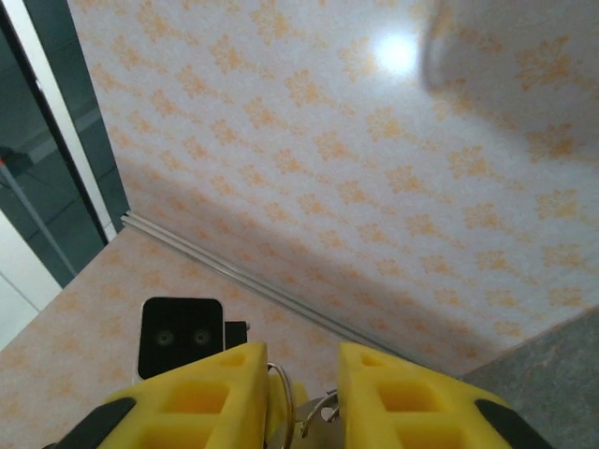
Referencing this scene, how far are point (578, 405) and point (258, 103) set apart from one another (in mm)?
621

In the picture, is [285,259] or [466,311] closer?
[466,311]

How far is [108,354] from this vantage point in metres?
0.800

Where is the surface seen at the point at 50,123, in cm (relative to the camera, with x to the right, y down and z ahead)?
(-133.4, -51.9, 190.8)

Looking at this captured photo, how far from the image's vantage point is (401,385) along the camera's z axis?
7.1 cm

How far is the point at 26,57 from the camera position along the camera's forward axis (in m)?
1.621

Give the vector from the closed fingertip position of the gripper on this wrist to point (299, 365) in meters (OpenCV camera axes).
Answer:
(-0.010, 0.305, 0.769)

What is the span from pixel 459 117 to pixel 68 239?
3.257 metres

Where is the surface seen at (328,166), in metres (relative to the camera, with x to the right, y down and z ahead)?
(0.040, -0.088, 0.590)

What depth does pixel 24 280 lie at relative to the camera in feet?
7.224

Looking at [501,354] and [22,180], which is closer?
[501,354]

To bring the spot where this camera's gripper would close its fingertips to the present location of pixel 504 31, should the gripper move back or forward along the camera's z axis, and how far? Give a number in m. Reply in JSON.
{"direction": "forward", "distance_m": 0.271}

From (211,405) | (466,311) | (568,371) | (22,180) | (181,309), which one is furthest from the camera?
(22,180)

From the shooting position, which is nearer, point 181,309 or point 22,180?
point 181,309

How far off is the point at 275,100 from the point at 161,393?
521 mm

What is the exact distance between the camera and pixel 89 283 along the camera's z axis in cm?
88.3

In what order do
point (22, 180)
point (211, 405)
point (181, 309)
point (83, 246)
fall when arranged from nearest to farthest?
point (211, 405) → point (181, 309) → point (22, 180) → point (83, 246)

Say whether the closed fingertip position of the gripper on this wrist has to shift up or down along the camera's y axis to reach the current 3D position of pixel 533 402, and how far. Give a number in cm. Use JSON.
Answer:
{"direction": "down", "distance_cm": 25.4}

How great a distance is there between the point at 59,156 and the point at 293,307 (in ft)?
8.679

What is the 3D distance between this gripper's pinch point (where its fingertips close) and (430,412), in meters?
0.037

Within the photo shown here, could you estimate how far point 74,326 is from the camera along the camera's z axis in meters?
0.820

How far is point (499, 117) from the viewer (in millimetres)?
424

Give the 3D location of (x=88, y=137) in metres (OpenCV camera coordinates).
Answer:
(-1.646, -0.647, 2.780)

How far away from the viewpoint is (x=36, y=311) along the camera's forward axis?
2403 millimetres

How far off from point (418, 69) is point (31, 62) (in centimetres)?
190.8

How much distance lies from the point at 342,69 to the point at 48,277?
263.1 centimetres

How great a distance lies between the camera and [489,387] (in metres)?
0.711
